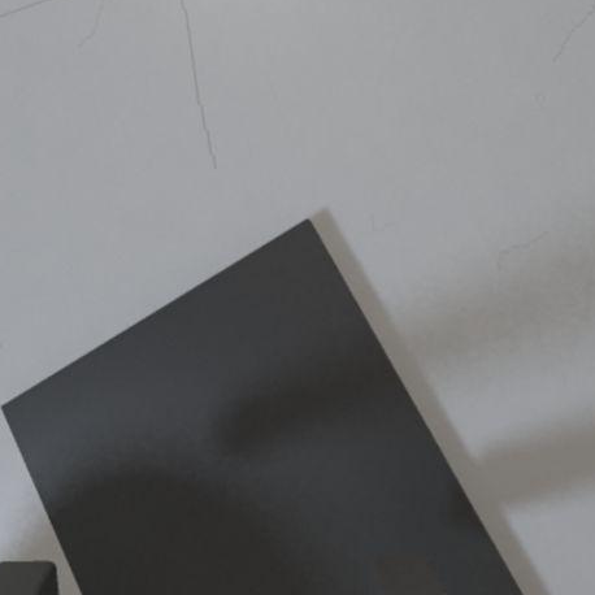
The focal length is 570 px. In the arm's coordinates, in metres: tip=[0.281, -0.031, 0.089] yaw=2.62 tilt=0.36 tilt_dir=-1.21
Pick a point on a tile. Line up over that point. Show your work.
Tile: at (248, 451)
Spot straight below the gripper: (252, 529)
Error right in the picture ~ -0.001 m
Error up in the picture ~ 0.018 m
Picture right, in the arm's axes = (cos(yaw), sin(yaw)) = (cos(2.62), sin(2.62)) = (-0.867, 0.498)
Picture up, in the arm's axes = (-sin(yaw), cos(yaw)) = (-0.498, -0.867)
Move = error right * picture right + error up * picture up = -0.001 * (-0.867, 0.498) + 0.018 * (-0.498, -0.867) = (-0.008, -0.016) m
New position = tip + move = (0.281, -0.031) + (-0.008, -0.016) = (0.273, -0.047) m
Distance to move = sqrt((-0.008)**2 + (-0.016)**2) = 0.018 m
Lined up before moving (within 0.02 m)? 0.018 < 0.02, so yes
